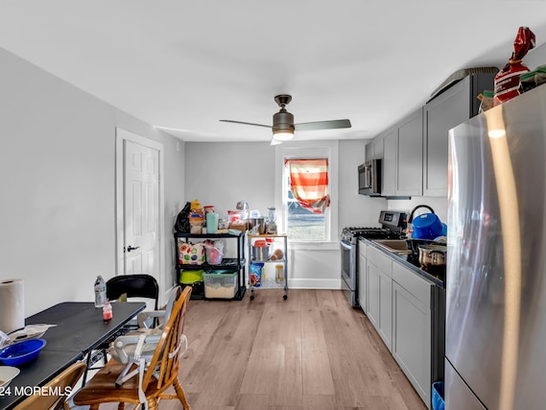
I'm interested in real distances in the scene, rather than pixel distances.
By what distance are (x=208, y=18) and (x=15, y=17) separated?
932 millimetres

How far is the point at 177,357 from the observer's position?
173 cm

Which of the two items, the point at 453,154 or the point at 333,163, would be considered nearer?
the point at 453,154

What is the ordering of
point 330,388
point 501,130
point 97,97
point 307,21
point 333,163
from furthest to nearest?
point 333,163, point 97,97, point 330,388, point 307,21, point 501,130

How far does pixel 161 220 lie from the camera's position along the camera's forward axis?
379 cm

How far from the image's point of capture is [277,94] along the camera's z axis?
2.43m

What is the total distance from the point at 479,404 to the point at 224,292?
3.35 m

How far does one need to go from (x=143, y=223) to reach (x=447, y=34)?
326 cm

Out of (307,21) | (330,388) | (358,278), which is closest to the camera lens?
(307,21)

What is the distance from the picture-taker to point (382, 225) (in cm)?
424

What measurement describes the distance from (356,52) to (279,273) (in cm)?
320

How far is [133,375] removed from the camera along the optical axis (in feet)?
5.27

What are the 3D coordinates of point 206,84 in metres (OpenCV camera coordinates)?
(-0.51, -0.93, 2.24)

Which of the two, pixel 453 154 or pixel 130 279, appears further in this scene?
pixel 130 279

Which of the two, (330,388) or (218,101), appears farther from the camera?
(218,101)

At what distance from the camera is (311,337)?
2.94 metres

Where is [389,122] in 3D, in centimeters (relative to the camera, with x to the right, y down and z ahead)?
(137, -97, 334)

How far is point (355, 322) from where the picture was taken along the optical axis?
327cm

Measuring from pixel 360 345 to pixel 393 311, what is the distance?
608 millimetres

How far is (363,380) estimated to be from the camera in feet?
7.34

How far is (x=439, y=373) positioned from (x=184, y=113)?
3.07m

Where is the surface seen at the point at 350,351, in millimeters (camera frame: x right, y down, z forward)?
(723, 1361, 2654)

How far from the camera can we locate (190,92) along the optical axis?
95.5 inches
